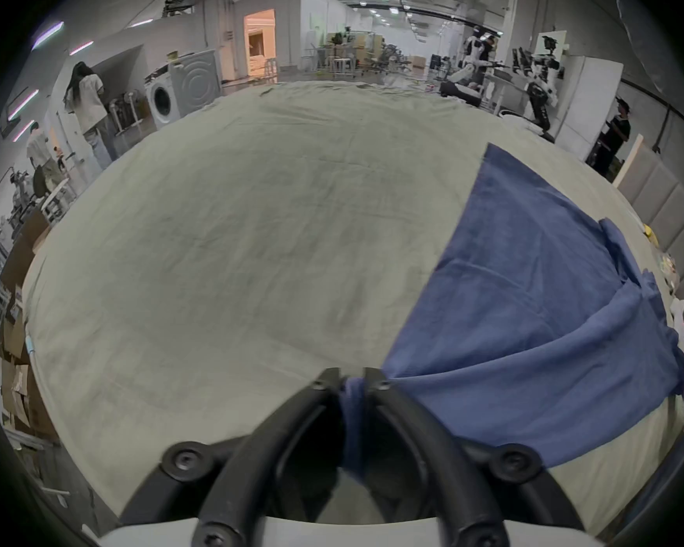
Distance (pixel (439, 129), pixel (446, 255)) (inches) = 16
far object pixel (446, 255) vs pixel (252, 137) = pixel (252, 137)
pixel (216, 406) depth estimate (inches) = 5
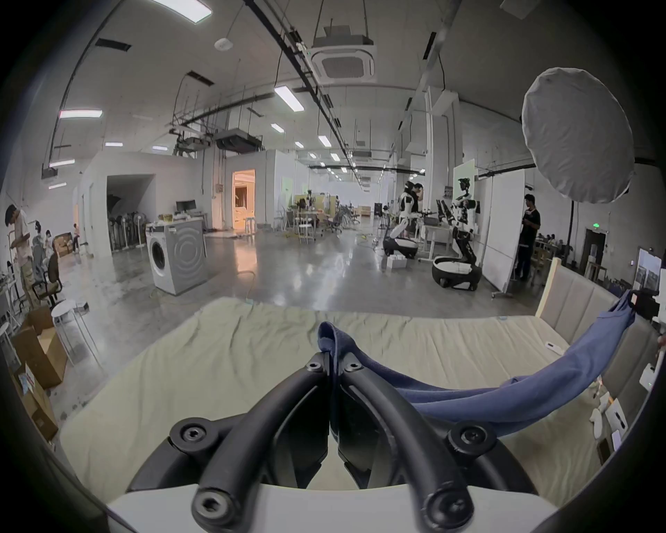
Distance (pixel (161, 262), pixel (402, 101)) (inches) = 288
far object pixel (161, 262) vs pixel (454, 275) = pixel (454, 275)
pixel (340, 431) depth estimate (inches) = 3
